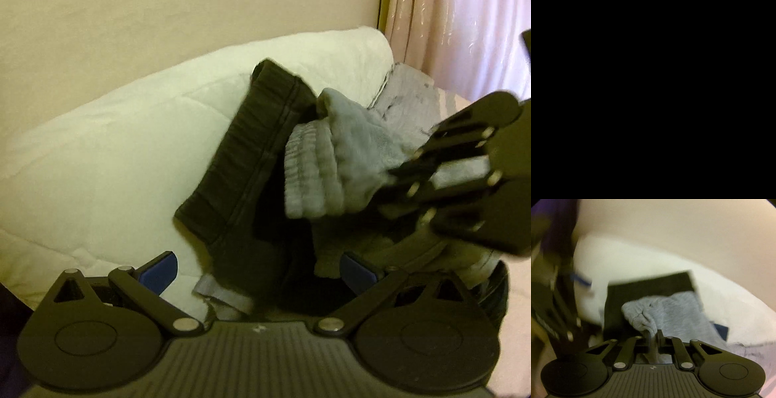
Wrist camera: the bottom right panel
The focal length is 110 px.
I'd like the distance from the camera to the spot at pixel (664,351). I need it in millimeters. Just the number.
88

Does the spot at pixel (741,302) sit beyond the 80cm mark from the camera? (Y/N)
N

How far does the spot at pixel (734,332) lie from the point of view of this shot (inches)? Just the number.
13.2

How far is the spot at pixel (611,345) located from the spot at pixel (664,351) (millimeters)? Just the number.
43

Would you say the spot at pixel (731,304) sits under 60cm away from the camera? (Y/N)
Y

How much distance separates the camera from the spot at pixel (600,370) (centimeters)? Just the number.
4.9

